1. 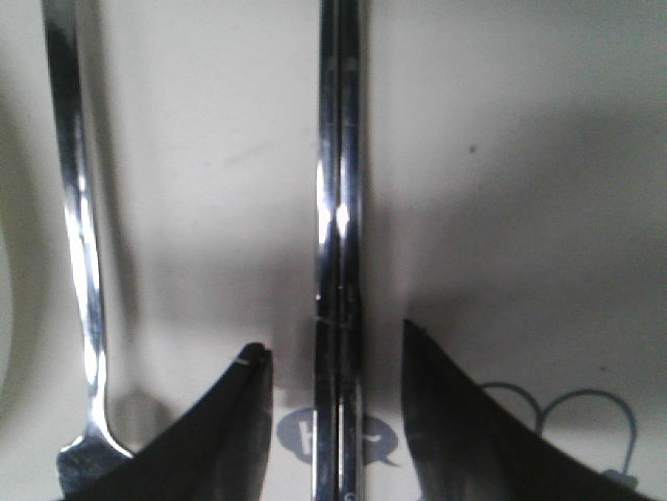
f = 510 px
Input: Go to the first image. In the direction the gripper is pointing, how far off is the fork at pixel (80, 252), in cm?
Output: 2.0 centimeters
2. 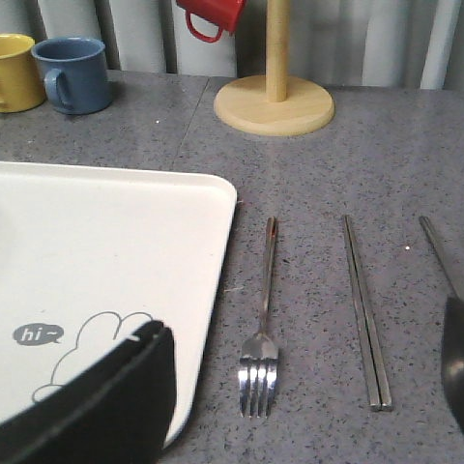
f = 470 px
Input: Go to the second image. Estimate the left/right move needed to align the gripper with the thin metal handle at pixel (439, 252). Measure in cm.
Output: right: 11.1 centimeters
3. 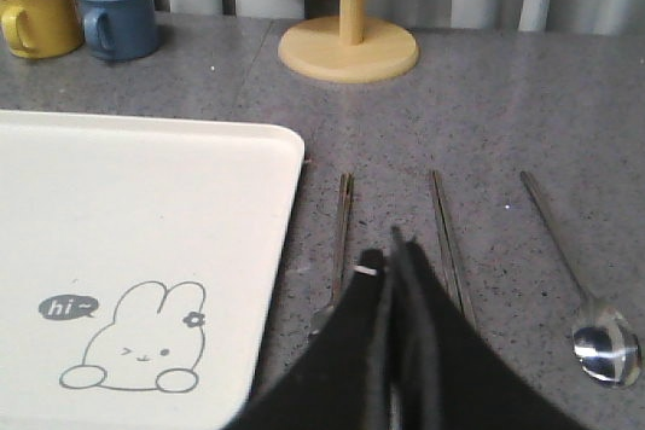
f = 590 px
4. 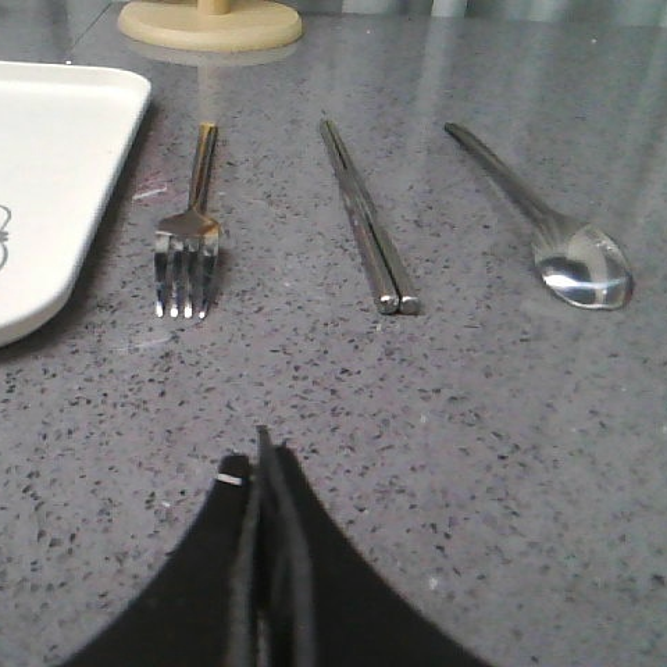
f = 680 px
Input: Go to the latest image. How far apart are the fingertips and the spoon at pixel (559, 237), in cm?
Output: 21.5 centimeters
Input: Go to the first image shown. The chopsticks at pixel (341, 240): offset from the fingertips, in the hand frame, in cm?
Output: left: 0.1 centimeters, up: 2.8 centimeters and forward: 1.5 centimeters
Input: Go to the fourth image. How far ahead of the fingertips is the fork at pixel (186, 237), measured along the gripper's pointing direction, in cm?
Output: 13.6 centimeters
